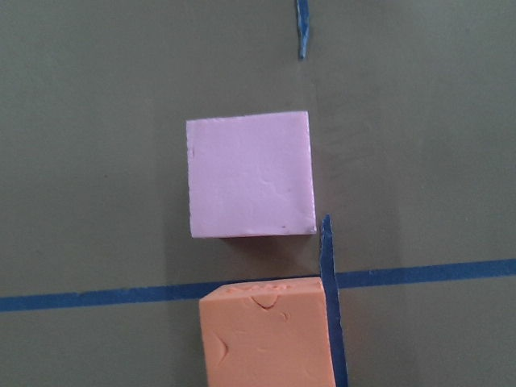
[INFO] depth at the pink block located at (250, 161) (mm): 182
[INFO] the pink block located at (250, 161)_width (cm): 6.0
